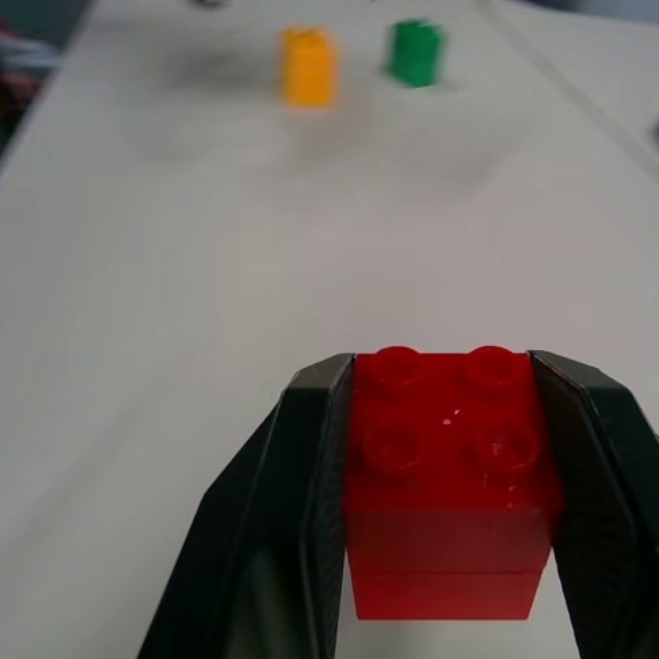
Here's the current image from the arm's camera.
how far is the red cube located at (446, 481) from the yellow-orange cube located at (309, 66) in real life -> Straight line: 32.2 cm.
